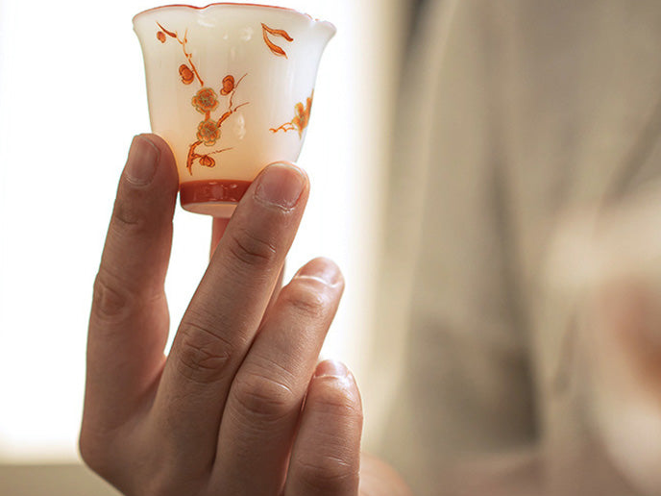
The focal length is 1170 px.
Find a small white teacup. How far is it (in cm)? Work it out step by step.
Position in the image: (229, 91)
Endpoints: (208, 212), (244, 5)
Size in pixels = √((244 - 208)² + (212 - 5)²) = 210 px
Real size ≈ 5.5 cm
Depth = focal length · real size / size in pixels = 1170 · 5.5 / 210 = 30.6 cm
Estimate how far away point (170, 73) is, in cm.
30.6
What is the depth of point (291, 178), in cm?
29.7
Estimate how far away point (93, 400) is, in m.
0.336
